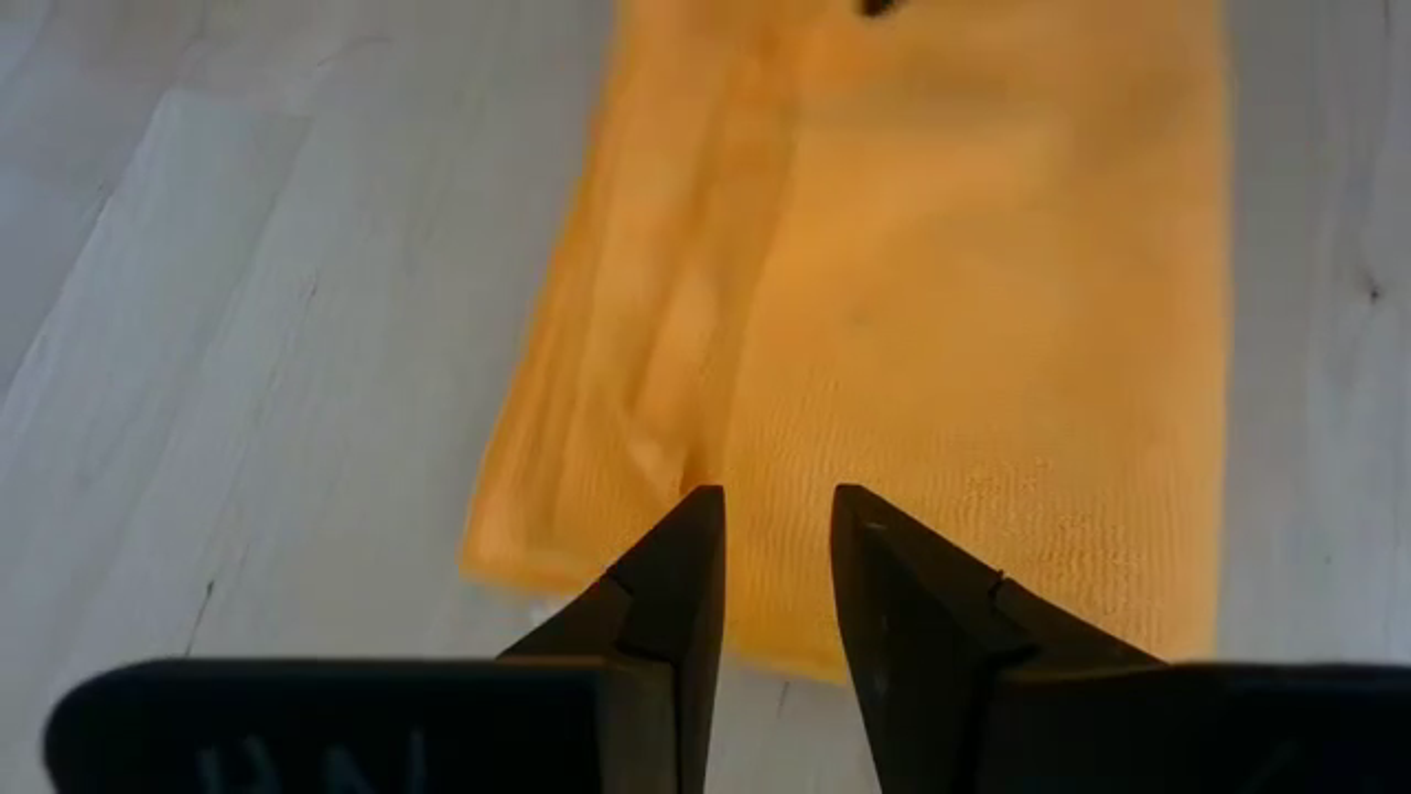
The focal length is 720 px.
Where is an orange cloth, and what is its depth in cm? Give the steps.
Pixel: (885, 294)
Edges: (530, 339), (1222, 339)
Size in pixels = 1222 - 530 = 692 px
Actual size ≈ 17.6 cm
Distance = focal length * actual size / size in pixels = 720 * 17.6 / 692 = 18.3 cm
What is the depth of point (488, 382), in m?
0.187
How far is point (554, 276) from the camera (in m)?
0.193
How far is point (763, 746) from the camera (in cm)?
16.1
